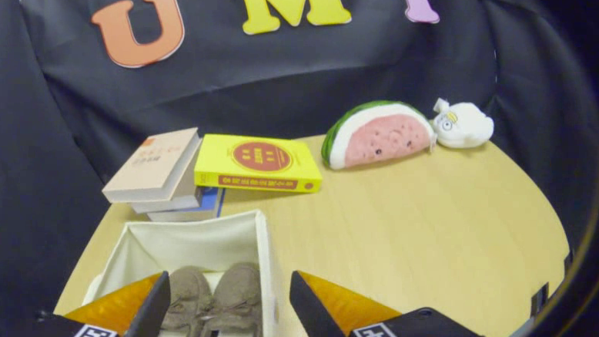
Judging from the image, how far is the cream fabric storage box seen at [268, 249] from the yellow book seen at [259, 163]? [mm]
300 mm
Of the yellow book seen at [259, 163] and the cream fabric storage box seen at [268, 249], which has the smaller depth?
The cream fabric storage box
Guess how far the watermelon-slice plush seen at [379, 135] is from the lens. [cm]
55.1 cm
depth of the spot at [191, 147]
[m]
0.557 m
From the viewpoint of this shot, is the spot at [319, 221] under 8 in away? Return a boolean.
False
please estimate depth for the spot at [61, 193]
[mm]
562 mm
